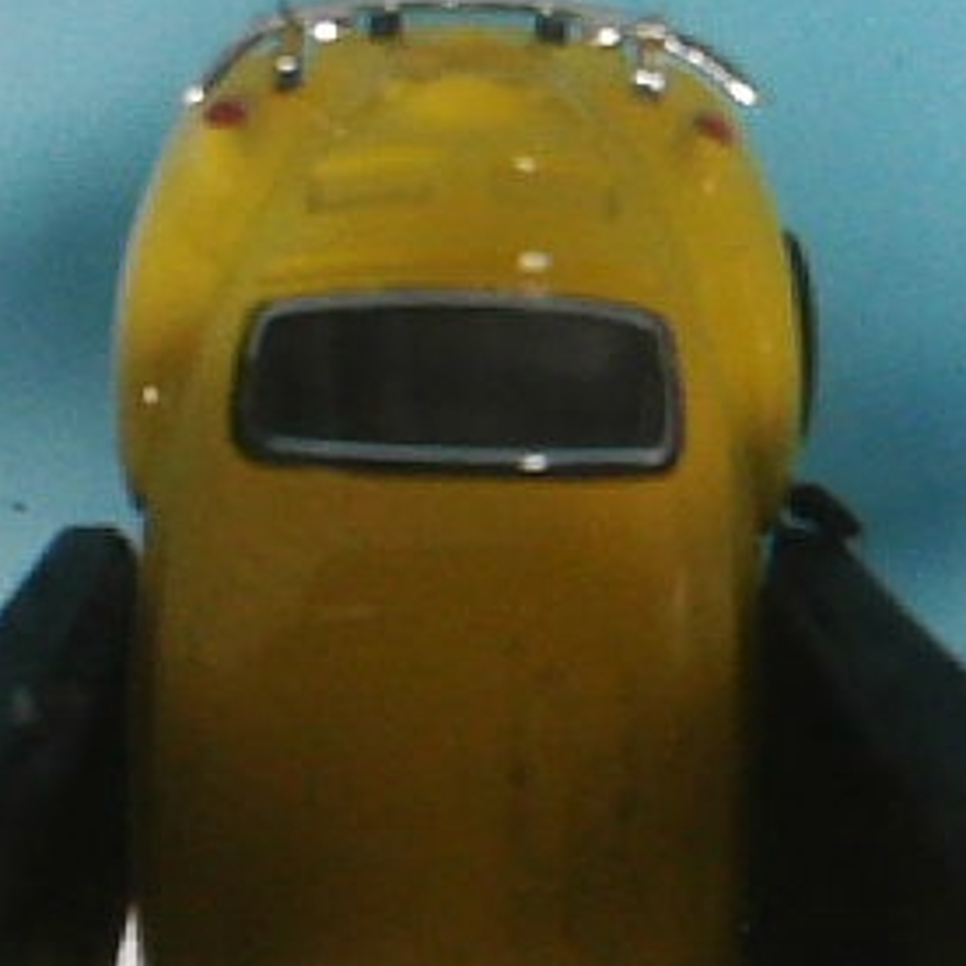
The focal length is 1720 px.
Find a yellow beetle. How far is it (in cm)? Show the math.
Location: (467, 323)
Opposite edges: (144, 576), (753, 579)
Size in pixels = √((753 − 144)² + (579 − 576)²) = 609 px
Real size ≈ 3.6 cm
Depth = focal length × real size ÷ size in pixels = 1720 × 3.6 ÷ 609 = 10.2 cm
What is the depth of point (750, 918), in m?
0.070
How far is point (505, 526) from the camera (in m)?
0.096
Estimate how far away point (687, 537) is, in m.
0.099
